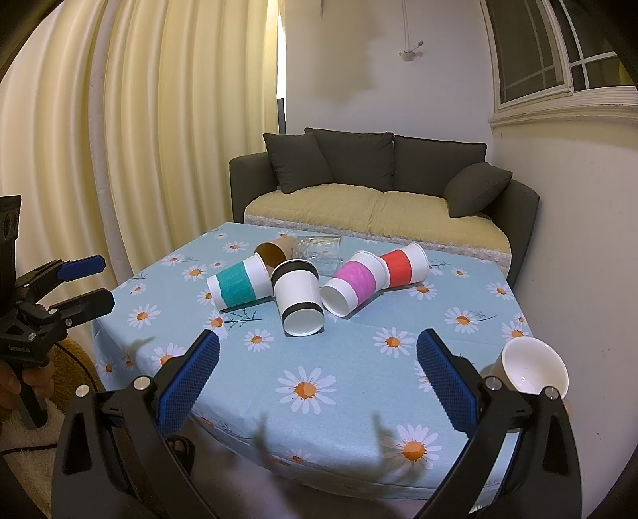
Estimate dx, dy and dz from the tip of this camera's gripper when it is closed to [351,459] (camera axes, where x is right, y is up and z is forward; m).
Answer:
(0.031, -0.143, 0.044)

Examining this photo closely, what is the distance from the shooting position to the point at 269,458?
217mm

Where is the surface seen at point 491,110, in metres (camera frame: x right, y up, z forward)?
(1.045, 0.920, 0.952)

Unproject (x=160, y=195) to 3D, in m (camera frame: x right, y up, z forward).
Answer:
(-0.659, 0.296, 0.855)

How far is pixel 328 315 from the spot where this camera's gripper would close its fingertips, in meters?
0.232

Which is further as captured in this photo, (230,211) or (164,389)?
(230,211)

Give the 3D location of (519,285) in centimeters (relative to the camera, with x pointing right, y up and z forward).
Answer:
(80.9, -8.0, 72.3)

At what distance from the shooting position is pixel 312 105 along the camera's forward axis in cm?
138.4

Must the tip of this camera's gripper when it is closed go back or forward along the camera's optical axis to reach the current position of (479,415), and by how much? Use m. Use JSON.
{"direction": "back", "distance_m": 0.075}

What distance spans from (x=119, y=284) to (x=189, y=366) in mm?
963

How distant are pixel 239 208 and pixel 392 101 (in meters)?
1.098

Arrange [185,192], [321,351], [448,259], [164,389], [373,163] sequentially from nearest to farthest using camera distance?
[164,389] → [321,351] → [448,259] → [185,192] → [373,163]

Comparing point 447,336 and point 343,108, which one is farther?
point 343,108

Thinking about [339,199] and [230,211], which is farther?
[230,211]

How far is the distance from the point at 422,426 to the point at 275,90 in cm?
195.1

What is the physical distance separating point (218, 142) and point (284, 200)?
0.530 metres

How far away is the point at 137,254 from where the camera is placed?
0.834 meters

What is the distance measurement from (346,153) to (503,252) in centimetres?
94.7

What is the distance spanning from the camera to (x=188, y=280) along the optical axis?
0.436 meters

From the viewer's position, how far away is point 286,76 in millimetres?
1332

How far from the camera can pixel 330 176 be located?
50.95 inches

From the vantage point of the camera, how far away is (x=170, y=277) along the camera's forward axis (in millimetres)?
448

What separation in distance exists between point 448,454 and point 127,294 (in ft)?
1.867

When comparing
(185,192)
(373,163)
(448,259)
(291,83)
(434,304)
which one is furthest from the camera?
(291,83)

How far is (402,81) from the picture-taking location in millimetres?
1099

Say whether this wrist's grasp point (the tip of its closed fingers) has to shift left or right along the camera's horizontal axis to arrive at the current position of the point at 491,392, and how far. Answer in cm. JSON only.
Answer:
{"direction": "right", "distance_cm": 5.8}

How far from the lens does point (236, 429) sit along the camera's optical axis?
0.212m
